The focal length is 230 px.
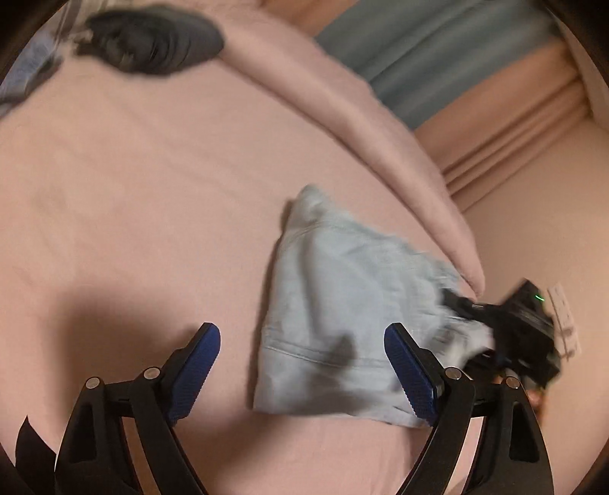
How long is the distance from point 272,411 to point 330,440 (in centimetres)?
6.4

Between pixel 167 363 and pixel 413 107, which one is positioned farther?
pixel 413 107

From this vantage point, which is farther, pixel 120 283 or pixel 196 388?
pixel 120 283

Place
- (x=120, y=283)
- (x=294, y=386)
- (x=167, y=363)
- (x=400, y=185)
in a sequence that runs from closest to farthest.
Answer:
(x=167, y=363)
(x=120, y=283)
(x=294, y=386)
(x=400, y=185)

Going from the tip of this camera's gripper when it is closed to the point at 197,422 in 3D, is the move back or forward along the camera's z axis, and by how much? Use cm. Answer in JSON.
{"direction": "back", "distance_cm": 3.4}

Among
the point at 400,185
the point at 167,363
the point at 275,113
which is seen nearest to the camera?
the point at 167,363

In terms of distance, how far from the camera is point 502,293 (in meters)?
0.89

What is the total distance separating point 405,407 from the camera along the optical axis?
179 millimetres

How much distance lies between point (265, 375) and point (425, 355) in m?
0.10

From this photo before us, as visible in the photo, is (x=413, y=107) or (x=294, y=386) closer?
(x=294, y=386)

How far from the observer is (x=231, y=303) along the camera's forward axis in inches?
5.79

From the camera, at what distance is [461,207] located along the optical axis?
4.480ft

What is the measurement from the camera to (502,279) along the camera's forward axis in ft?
3.01

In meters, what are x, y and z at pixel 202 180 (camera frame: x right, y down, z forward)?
(-0.084, -0.064, 0.175)

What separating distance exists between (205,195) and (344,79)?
86.1 centimetres

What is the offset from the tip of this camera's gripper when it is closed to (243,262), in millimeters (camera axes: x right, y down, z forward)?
(-43, -32, 36)

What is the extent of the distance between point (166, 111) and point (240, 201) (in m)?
0.13

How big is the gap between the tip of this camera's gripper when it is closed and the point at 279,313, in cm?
3.0

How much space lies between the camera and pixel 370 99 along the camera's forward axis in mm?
807

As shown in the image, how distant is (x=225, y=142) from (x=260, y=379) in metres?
0.22

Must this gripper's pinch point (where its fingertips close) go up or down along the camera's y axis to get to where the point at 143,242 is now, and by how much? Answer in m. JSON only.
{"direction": "up", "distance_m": 0.045}

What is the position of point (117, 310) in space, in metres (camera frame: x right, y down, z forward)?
(-0.102, 0.029, 0.098)

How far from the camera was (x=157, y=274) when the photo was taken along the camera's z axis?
0.401ft

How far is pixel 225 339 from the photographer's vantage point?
0.13m

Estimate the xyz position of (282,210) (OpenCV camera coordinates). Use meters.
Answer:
(-0.020, -0.046, 0.223)

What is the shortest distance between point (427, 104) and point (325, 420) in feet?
5.07

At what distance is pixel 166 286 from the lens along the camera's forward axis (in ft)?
0.41
